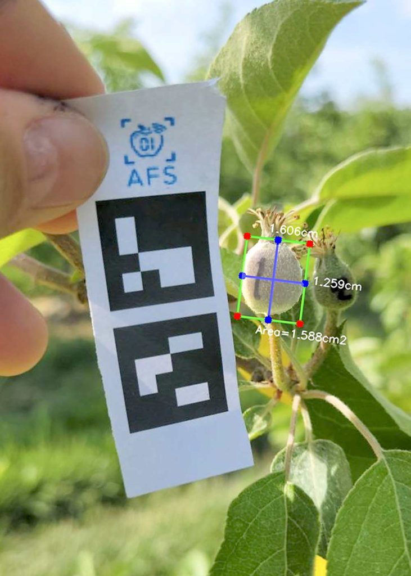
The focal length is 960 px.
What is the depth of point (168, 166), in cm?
18.3
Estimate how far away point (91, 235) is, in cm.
18.1
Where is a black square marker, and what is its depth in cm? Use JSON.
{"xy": [155, 249], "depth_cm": 18.3}
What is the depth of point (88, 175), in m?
0.182
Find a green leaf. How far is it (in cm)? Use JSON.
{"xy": [319, 480], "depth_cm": 20.3}
